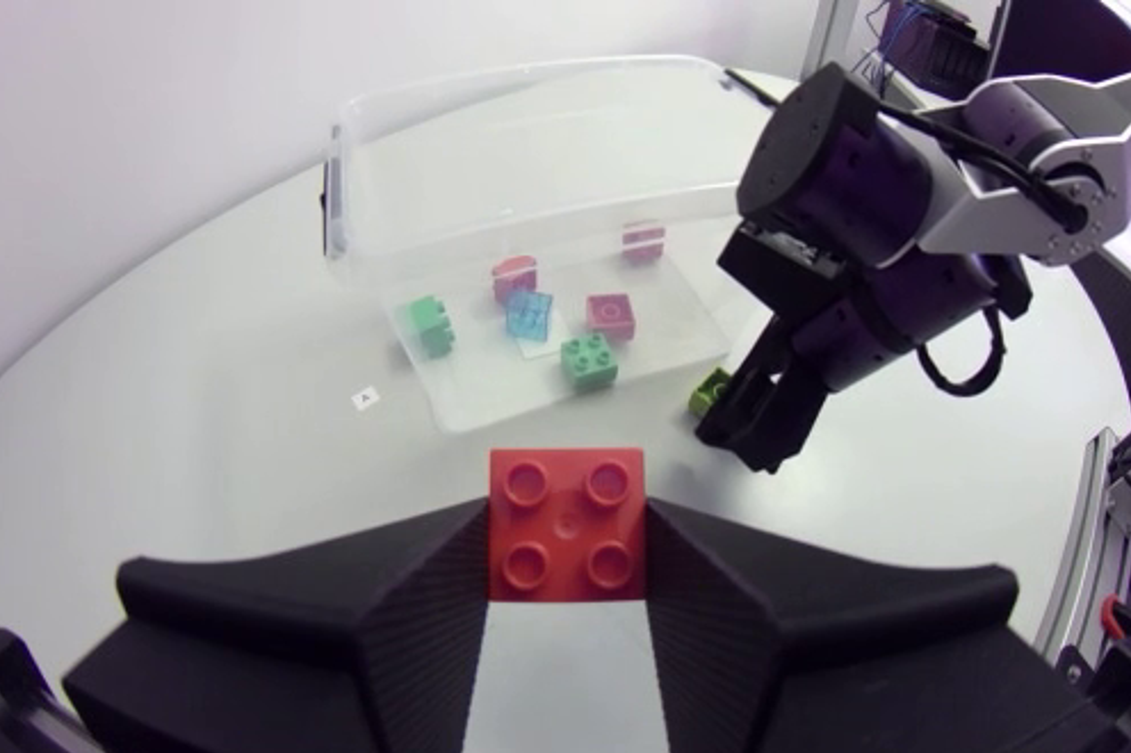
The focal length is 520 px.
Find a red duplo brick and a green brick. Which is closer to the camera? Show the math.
Red duplo brick: at (566, 498), depth ~ 10.0 cm
Green brick: at (591, 368), depth ~ 33.7 cm
Depths: 10.0 < 33.7
Closer: red duplo brick
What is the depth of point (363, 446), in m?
0.334
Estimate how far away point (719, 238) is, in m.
0.277
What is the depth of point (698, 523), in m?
0.082
